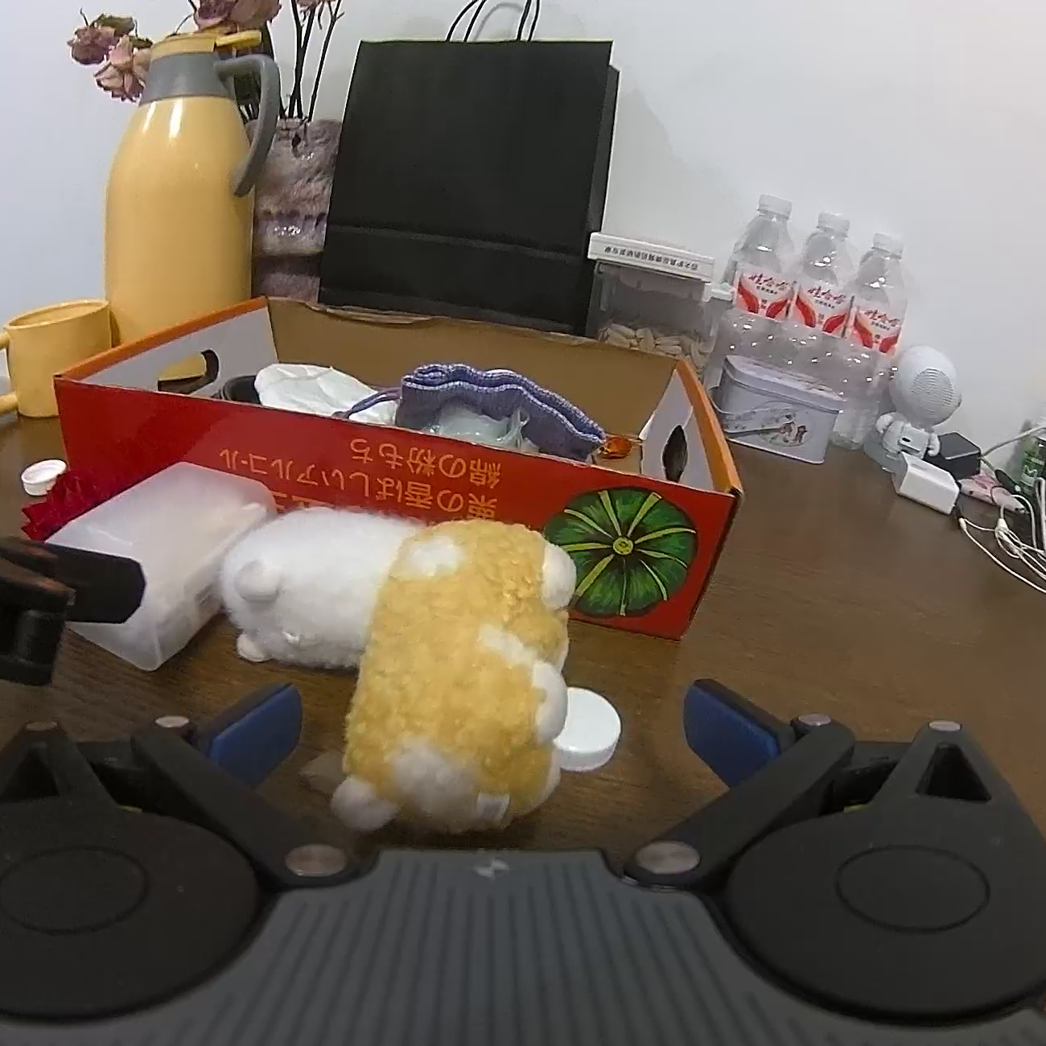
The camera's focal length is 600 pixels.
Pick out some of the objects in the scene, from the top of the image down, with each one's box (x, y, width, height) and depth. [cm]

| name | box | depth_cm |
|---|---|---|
| yellow thermos jug | [105, 32, 176, 312] | 36.4 |
| black paper bag | [320, 41, 298, 292] | 46.2 |
| clear plastic water bottle | [704, 195, 91, 194] | 48.3 |
| white round lid | [817, 212, 33, 25] | 44.7 |
| clear plastic water bottle | [846, 233, 62, 122] | 46.0 |
| clear plastic container | [589, 234, 142, 142] | 45.9 |
| red cardboard box | [56, 299, 685, 339] | 21.8 |
| blue drawstring pouch | [344, 364, 262, 97] | 24.2 |
| white round lid | [21, 459, 47, 38] | 27.1 |
| clear plastic container | [50, 463, 226, 208] | 20.0 |
| yellow plush toy | [332, 520, 244, 312] | 13.3 |
| white round lid | [554, 687, 67, 85] | 18.2 |

